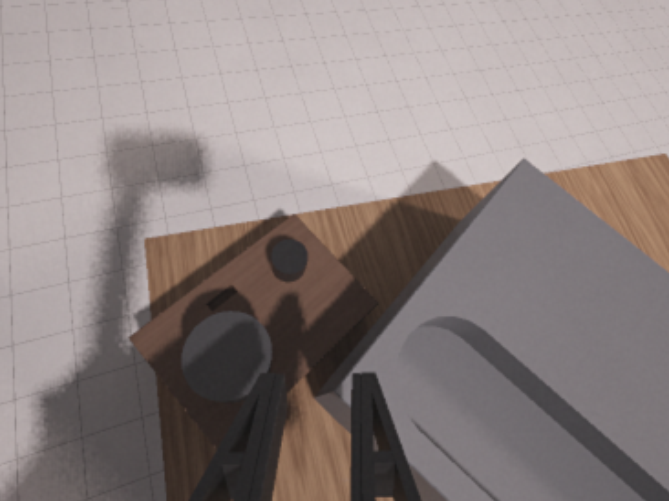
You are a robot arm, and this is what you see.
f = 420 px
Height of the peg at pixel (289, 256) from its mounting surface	1.3 cm
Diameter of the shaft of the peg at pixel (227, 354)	2.9 cm
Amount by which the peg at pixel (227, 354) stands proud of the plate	2.9 cm
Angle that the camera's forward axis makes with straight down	22°
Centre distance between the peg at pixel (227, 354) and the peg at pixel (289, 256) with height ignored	4.6 cm
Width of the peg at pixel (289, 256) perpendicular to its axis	1.6 cm
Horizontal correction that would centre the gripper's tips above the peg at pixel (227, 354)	3.0 cm
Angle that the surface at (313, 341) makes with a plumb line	90°
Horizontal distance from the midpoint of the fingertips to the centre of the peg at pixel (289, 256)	5.5 cm
